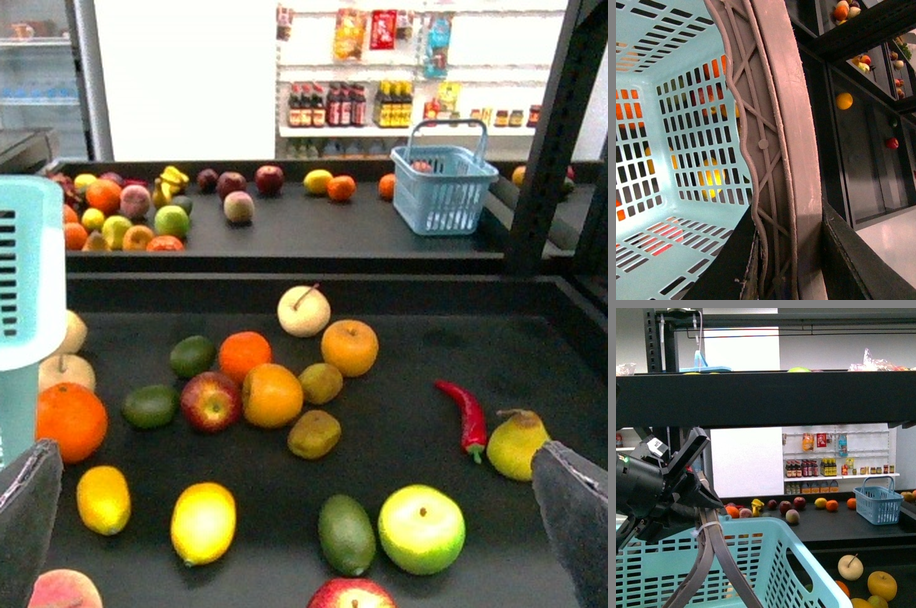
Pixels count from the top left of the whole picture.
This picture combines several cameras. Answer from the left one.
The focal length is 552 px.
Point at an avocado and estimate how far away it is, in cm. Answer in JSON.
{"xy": [347, 534], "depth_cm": 55.1}
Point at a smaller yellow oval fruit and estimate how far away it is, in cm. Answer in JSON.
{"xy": [105, 500], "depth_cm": 58.5}
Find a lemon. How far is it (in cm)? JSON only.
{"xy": [204, 522], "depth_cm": 55.6}
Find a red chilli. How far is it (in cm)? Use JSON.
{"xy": [473, 416], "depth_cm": 73.7}
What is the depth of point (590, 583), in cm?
8.6
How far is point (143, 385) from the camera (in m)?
0.837
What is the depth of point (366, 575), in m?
0.552
